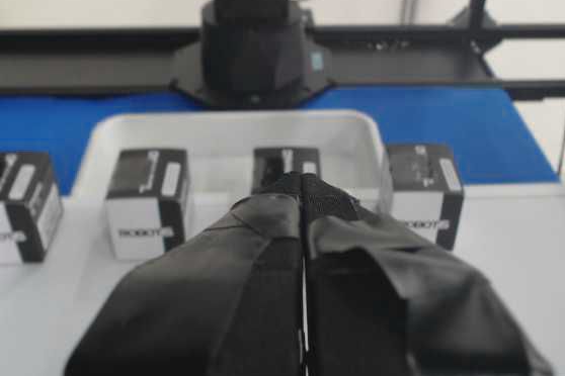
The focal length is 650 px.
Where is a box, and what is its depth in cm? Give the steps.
Location: (30, 200)
Endpoints: (31, 152), (31, 262)
Span in the image = 262 - 152 = 110 px
Physical span ~ 7.5 cm
Distance from the camera = focal length * physical span / span in the image = 650 * 7.5 / 110 = 44.3 cm
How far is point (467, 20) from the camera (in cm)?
93.6
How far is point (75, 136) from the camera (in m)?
0.686
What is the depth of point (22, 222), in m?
0.414
